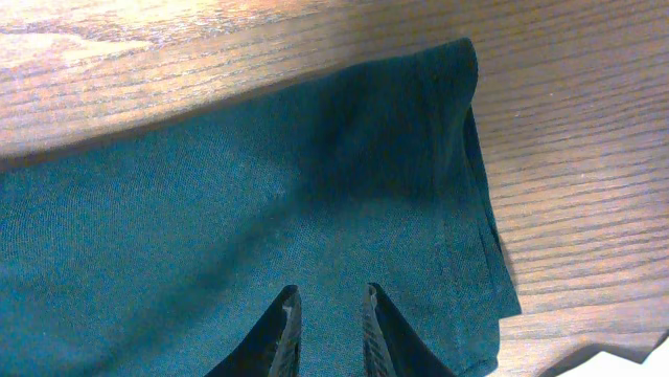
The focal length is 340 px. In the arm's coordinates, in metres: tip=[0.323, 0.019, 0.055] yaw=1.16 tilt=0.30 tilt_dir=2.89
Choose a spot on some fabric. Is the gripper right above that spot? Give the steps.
Fabric: at (312, 189)
Where the gripper would land: (338, 244)
Offset right in the image ≈ -0.012 m
Offset up in the image ≈ 0.025 m
Image right, in the arm's axes = (cos(yaw), sin(yaw)) = (cos(1.16), sin(1.16)) = (0.399, 0.917)
Image up, in the arm's axes = (-sin(yaw), cos(yaw)) = (-0.917, 0.399)
Move = offset right * image right + offset up * image up = -0.012 * (0.399, 0.917) + 0.025 * (-0.917, 0.399) = (-0.028, -0.001) m
Goal = tip + move = (0.323, 0.019) + (-0.028, -0.001) = (0.295, 0.018) m
Distance to move = sqrt((-0.028)^2 + (-0.001)^2) = 0.028 m
Lined up (within 0.02 m)? 0.028 >= 0.02, so no
